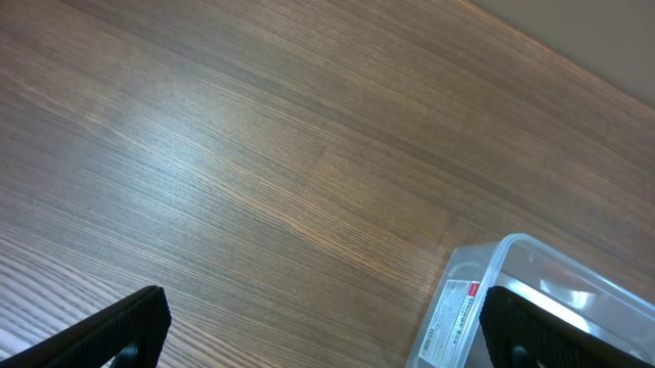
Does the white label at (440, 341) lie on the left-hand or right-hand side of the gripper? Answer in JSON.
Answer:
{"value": "right"}
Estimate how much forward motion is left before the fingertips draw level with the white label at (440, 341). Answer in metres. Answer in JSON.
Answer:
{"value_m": 0.133}
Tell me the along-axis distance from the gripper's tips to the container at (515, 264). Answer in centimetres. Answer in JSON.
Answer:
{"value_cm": 22.5}
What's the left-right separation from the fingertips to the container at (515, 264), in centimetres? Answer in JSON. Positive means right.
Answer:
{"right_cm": 21.2}
